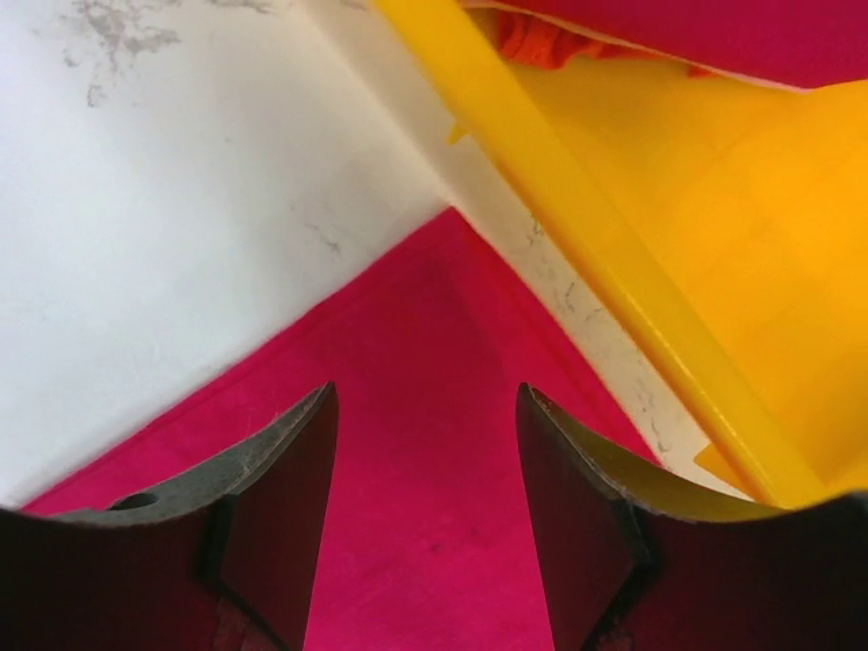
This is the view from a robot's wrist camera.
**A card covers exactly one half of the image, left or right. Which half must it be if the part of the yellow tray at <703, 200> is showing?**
left

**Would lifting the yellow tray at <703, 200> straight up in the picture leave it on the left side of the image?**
no

